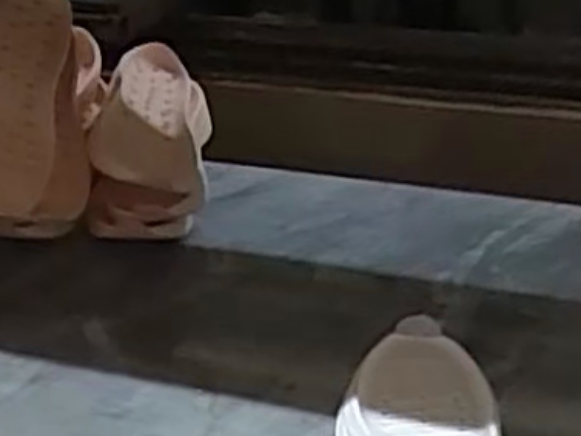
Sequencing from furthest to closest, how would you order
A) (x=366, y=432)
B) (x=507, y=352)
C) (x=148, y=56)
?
1. (x=148, y=56)
2. (x=507, y=352)
3. (x=366, y=432)

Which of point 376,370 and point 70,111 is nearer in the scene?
point 376,370

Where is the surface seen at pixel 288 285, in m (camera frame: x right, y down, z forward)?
(-0.002, 0.065, 0.976)

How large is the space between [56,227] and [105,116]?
13.2 centimetres

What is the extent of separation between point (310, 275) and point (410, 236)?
4.94 inches

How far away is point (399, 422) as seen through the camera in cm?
69.9

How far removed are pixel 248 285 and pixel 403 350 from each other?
0.834 ft

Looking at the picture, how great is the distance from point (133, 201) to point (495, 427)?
15.86 inches

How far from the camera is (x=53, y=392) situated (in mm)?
752

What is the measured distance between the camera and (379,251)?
100.7 cm

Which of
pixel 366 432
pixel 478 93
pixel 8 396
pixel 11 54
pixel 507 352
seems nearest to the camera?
pixel 366 432

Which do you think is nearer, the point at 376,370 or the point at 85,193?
the point at 376,370

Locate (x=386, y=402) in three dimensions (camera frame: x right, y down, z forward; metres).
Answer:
(0.066, 0.129, 0.716)

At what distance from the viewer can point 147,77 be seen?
108.4cm

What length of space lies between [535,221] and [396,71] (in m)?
1.178

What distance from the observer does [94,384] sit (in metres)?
0.763

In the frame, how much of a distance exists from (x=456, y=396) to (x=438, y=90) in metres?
1.470

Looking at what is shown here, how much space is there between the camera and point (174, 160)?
0.986 m

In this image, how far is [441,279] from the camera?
0.939 metres

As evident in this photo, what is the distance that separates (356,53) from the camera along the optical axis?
2273 millimetres

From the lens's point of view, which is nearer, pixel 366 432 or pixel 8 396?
pixel 366 432

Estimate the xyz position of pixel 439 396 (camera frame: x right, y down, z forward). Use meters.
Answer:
(0.104, 0.125, 0.720)

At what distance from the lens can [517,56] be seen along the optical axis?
7.104ft
